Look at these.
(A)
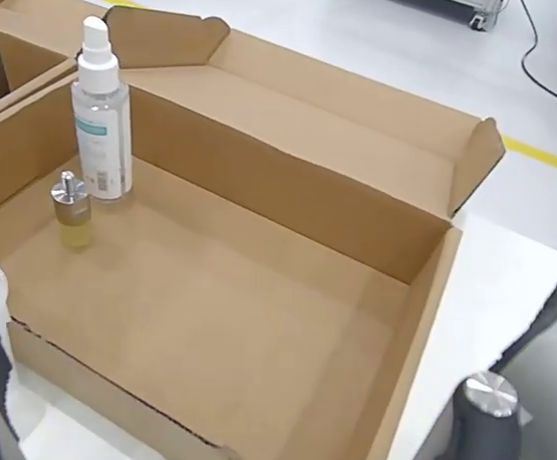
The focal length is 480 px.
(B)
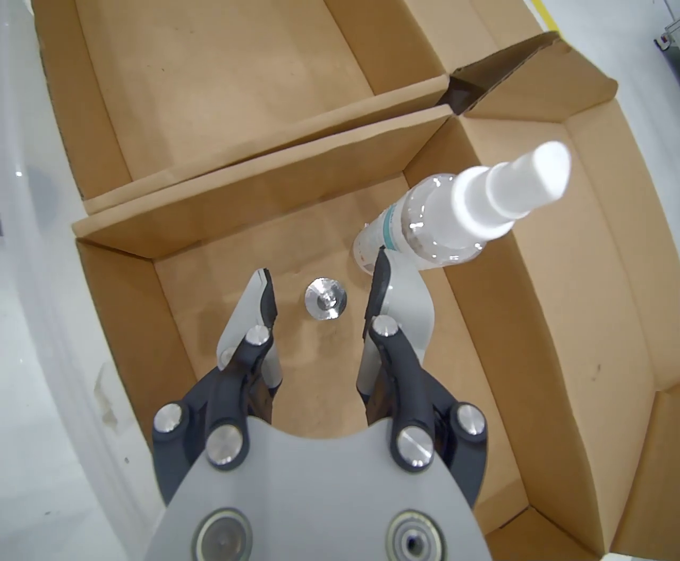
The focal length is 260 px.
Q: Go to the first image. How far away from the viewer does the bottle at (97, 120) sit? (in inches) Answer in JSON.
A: {"value_in": 13.1}
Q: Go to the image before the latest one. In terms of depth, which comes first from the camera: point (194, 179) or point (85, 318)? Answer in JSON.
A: {"value": "point (85, 318)"}
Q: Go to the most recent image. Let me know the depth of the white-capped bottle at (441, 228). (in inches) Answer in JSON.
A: {"value_in": 3.7}
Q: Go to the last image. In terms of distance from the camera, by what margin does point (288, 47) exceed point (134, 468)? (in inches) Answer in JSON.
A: {"value_in": 4.3}
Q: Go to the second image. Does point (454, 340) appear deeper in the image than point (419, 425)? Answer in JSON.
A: {"value": true}
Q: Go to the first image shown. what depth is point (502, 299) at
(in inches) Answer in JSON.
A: {"value_in": 16.0}
